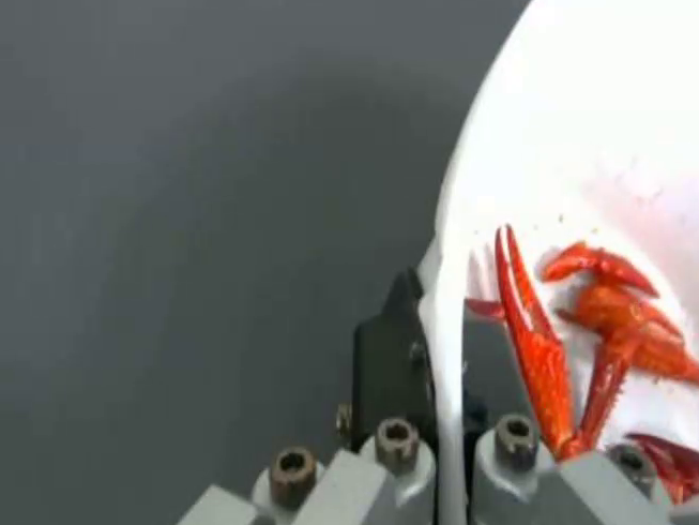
1. distance camera the point at (x=161, y=468)
Options: 16.0 centimetres | 7.9 centimetres
16.0 centimetres
2. Tell me whether the point at (x=390, y=133) is closer to the camera than the point at (x=207, y=455).
Options: Yes | No
No
3. Taking depth into account, what's the distance between the point at (x=390, y=133) and the point at (x=97, y=218)?
Options: 4.3 centimetres | 7.3 centimetres | 12.3 centimetres
12.3 centimetres
4. is the point at (x=48, y=439) more distant from the lens than the point at (x=97, y=218)
Options: No | Yes
No
5. Camera distance of the point at (x=104, y=15)?
Options: 69.3 centimetres | 37.4 centimetres | 20.2 centimetres
20.2 centimetres
6. I'd like the distance from the camera to the point at (x=156, y=444).
Options: 32.6 centimetres | 16.2 centimetres
16.2 centimetres
7. Calculate the distance from the point at (x=156, y=444) to the point at (x=48, y=439).
Options: 6.8 centimetres | 2.9 centimetres | 4.5 centimetres | 1.9 centimetres
2.9 centimetres
